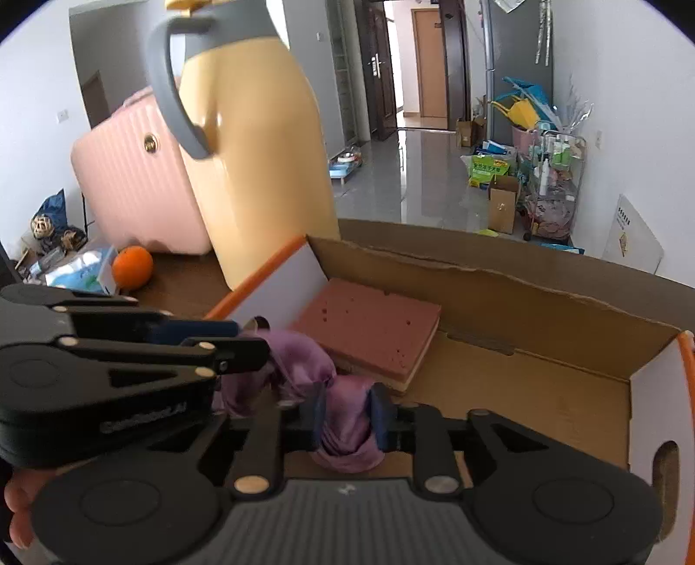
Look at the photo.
the point at x=90, y=268 or the point at x=456, y=323 nearer to camera the point at x=456, y=323
How far back from the lens is the point at x=238, y=380? approx. 173 mm
Is the point at x=222, y=358 further away from the camera than the point at x=206, y=124? Return a boolean. false
Please tell me the depth of the point at x=219, y=162 as seen from the camera. approx. 229 mm
Let me know the depth of the point at x=525, y=423. approx. 196 mm
